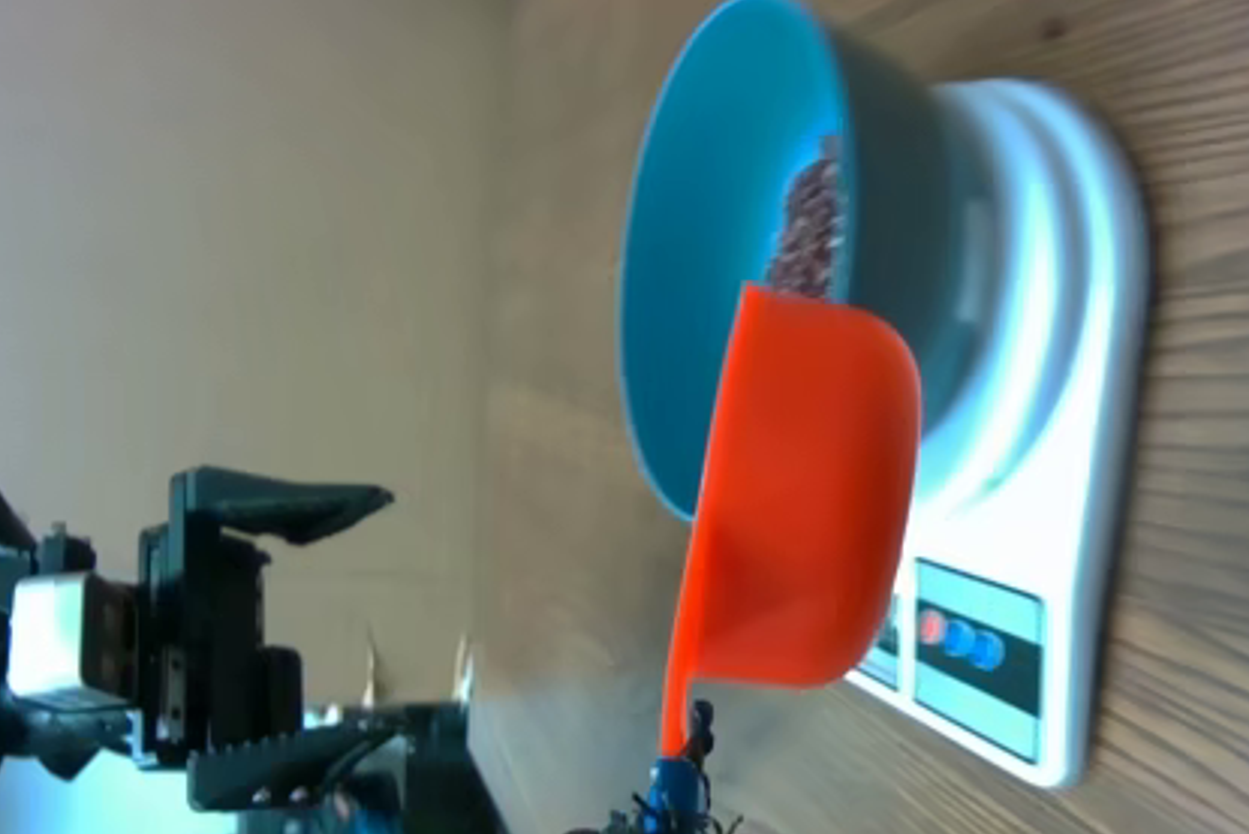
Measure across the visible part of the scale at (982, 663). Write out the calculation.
Real size ≈ 20.9 cm
Edge pixels: (963, 743), (1057, 94)
Apparent size = √((1057 - 963)² + (743 - 94)²) = 656 px
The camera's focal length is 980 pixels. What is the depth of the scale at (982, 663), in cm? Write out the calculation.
Depth = focal length · real size / apparent size = 980 · 20.9 / 656 = 31.2 cm
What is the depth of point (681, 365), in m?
0.393
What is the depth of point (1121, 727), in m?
0.293
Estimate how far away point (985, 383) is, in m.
0.291
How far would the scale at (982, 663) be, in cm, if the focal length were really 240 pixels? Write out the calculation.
Depth = focal length · real size / apparent size = 240 · 20.9 / 656 = 7.6 cm
